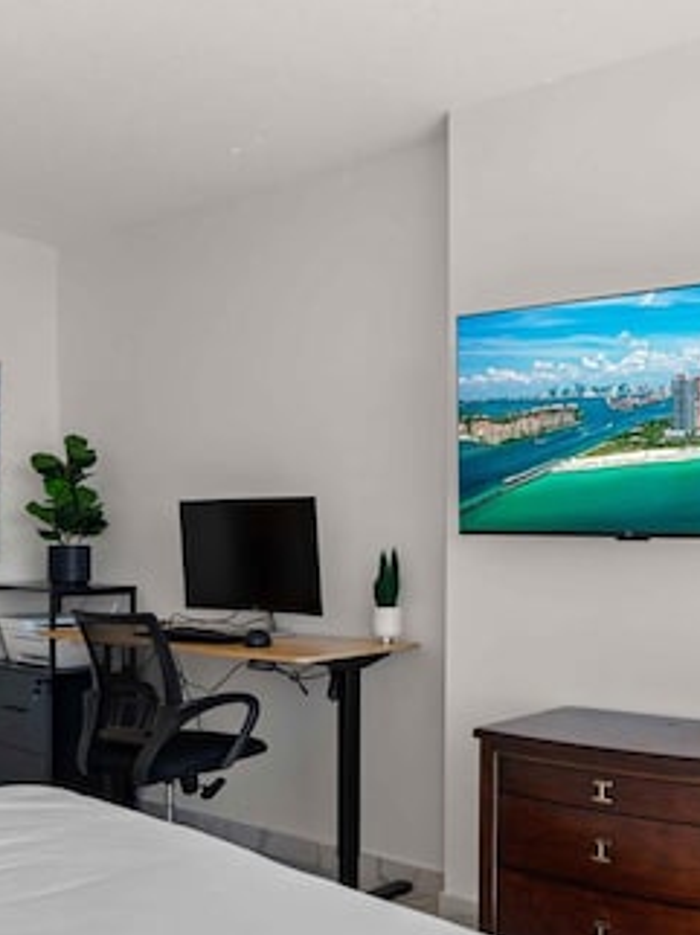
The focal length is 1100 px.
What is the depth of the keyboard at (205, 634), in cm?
383.0
